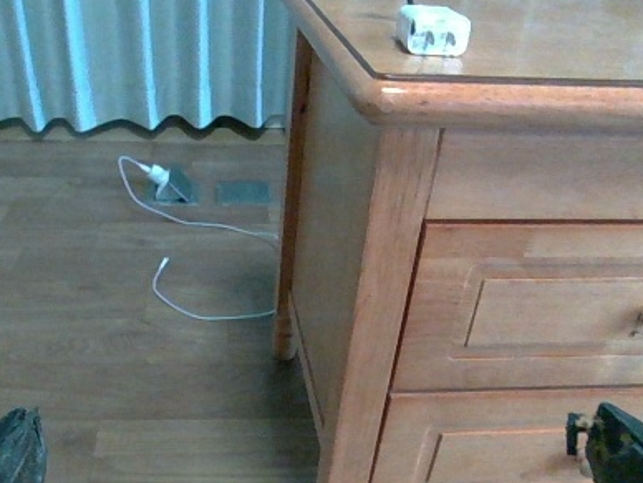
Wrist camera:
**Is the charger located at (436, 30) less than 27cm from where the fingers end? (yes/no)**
no

